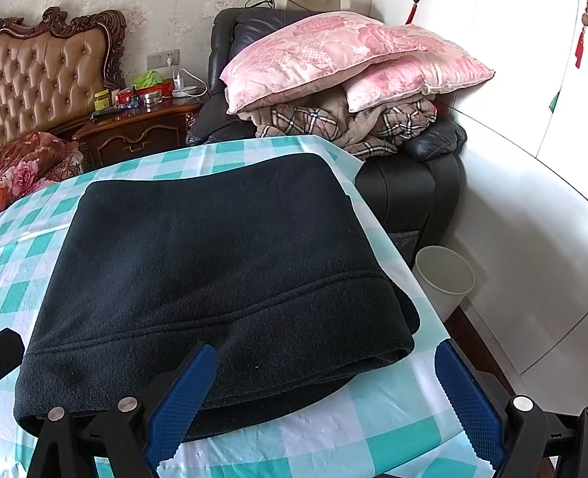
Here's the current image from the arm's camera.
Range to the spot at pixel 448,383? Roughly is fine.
0.09 meters.
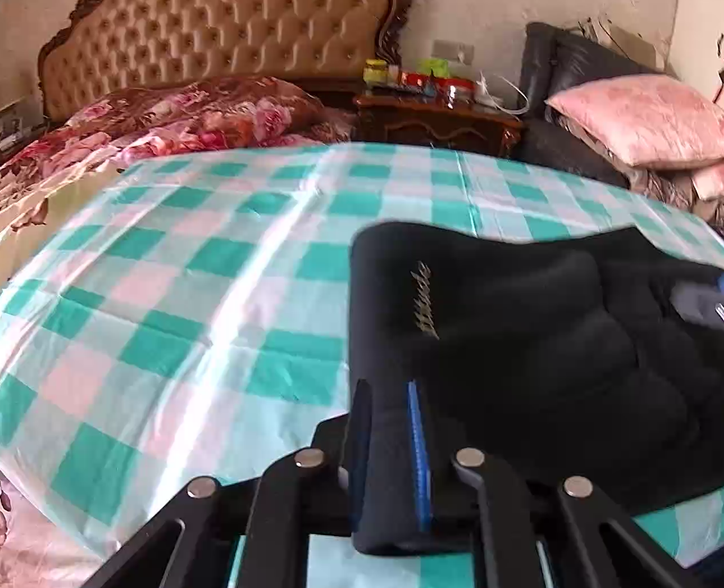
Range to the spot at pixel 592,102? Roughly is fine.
0.77 meters.
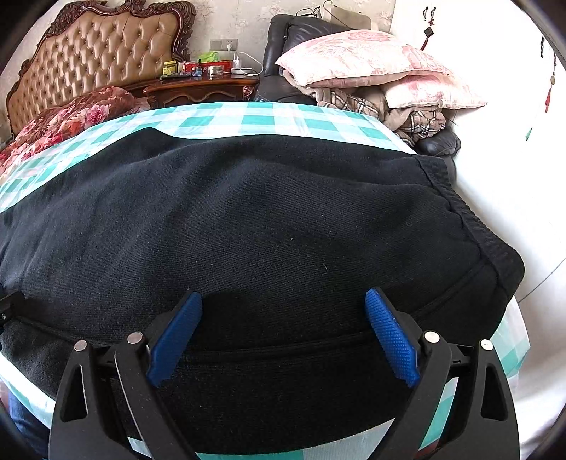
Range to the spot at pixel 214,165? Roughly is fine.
0.18 meters.
